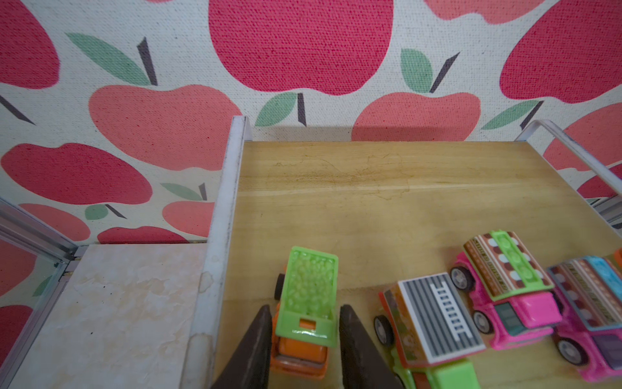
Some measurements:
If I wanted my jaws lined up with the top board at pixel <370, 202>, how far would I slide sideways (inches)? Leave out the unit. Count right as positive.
+2.0

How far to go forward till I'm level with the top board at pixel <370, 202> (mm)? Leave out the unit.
83

